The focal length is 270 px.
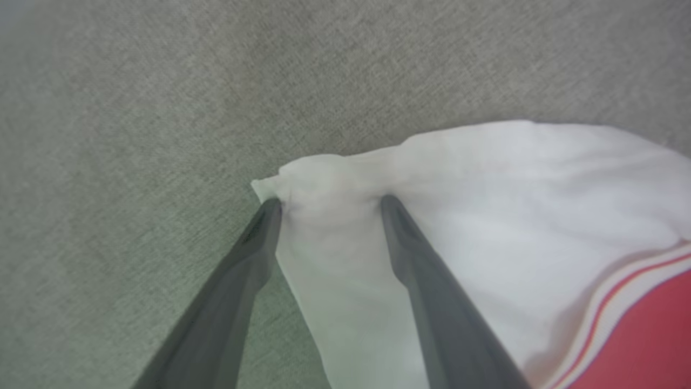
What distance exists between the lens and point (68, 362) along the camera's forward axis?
10.1 centimetres

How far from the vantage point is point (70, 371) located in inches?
3.97

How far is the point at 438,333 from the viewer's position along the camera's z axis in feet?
0.202

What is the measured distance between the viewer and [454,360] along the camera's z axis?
5.5cm

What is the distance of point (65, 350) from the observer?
0.100 m

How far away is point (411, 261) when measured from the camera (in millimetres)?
80
